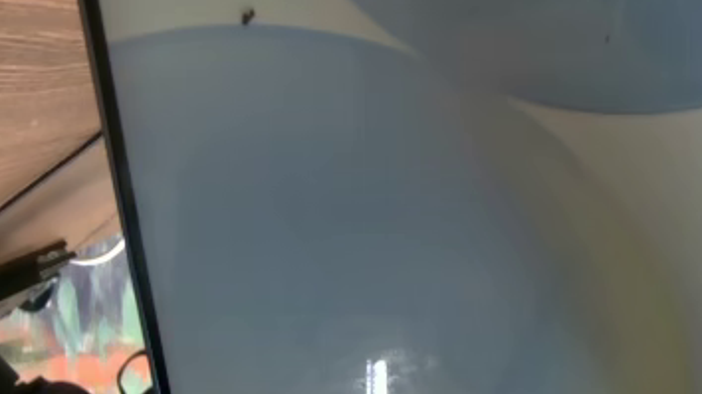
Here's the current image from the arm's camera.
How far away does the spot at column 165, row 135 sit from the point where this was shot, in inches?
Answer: That's 2.9 in.
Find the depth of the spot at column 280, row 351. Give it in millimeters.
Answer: 79 mm.
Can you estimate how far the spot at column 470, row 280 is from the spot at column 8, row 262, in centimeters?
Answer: Approximately 58.0 cm.
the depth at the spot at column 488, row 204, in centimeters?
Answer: Roughly 7.0 cm from the viewpoint.
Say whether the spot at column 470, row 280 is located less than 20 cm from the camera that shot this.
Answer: Yes
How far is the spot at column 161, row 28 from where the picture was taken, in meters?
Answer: It's 0.070 m away.
